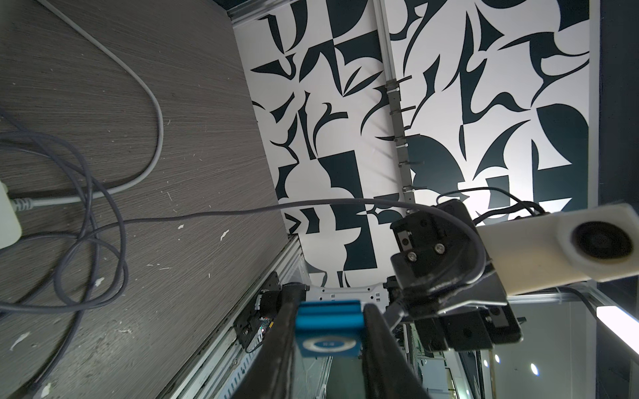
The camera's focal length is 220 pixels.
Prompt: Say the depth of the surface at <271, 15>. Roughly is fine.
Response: 725 mm

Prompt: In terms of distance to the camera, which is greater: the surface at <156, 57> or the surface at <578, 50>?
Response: the surface at <578, 50>

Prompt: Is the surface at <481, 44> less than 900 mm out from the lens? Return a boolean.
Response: true

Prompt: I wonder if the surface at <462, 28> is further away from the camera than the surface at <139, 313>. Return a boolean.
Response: true

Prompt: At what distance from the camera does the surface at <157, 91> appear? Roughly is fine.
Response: 422 mm

